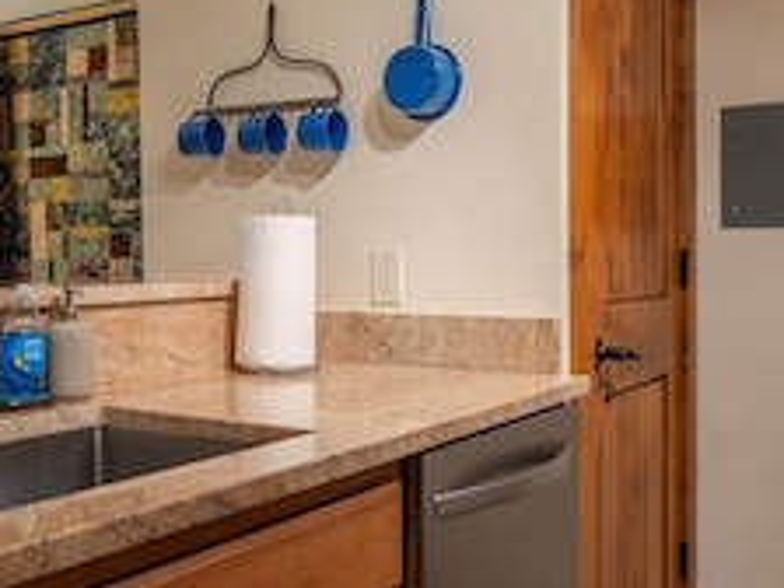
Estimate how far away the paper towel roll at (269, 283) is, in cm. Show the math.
Edge pixels: (276, 211), (275, 374)
Physical span ≈ 31.0 cm
Apparent span = √((276 − 275)² + (374 − 211)²) = 163 px
Focal length ≈ 1000 px
Depth = focal length × physical span / apparent span = 1000 × 31.0 / 163 = 190.2 cm
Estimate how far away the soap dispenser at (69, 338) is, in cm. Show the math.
Edge pixels: (70, 288), (72, 402)
Physical span ≈ 18.4 cm
Apparent span = √((72 − 70)² + (402 − 288)²) = 114 px
Depth = focal length × physical span / apparent span = 1000 × 18.4 / 114 = 161.4 cm
